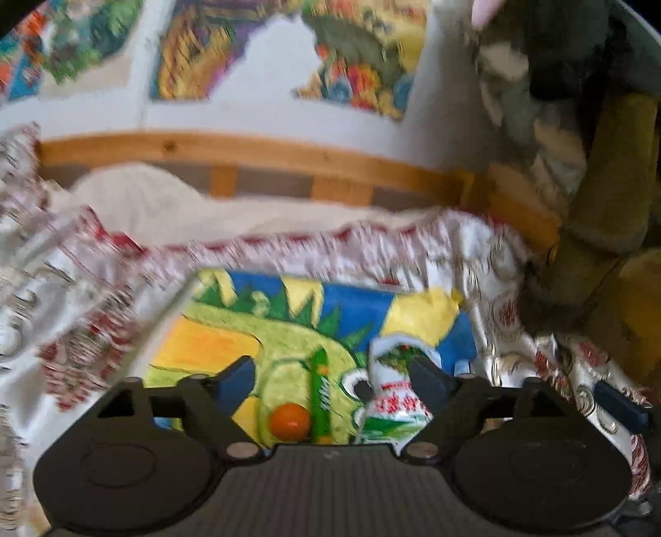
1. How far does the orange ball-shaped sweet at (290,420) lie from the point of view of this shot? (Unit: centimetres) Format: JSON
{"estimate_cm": 23.3}
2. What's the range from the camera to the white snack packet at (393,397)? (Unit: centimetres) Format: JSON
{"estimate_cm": 26.5}
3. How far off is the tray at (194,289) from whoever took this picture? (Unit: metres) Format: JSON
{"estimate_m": 0.383}
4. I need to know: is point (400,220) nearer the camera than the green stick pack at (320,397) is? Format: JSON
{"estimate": false}
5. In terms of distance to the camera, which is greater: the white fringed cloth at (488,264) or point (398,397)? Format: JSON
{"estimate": "white fringed cloth at (488,264)"}
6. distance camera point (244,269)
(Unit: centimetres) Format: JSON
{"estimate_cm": 42.6}
